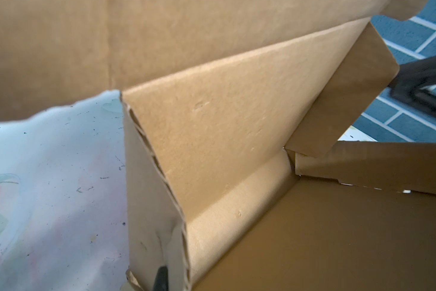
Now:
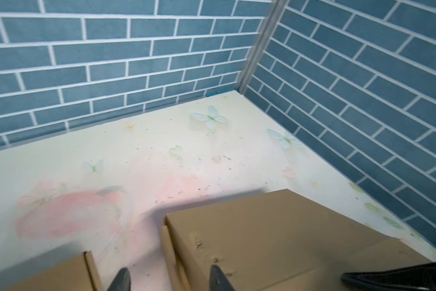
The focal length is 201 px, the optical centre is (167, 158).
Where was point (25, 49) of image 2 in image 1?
out of view
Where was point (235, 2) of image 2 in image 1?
out of view
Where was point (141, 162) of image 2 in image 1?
[51, 130]
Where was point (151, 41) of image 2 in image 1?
out of view
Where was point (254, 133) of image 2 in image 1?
hidden
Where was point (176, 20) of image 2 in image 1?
out of view
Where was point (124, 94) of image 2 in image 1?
hidden
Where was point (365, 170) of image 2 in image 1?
hidden
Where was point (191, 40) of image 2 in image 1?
out of view
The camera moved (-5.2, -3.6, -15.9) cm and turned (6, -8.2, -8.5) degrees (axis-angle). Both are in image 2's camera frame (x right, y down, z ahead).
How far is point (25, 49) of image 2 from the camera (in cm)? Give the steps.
Match in image 1: out of view, so can't triangulate
Estimated depth ≈ 34.9 cm
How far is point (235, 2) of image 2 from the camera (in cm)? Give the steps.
Match in image 1: out of view, so can't triangulate
Estimated depth ≈ 53.9 cm
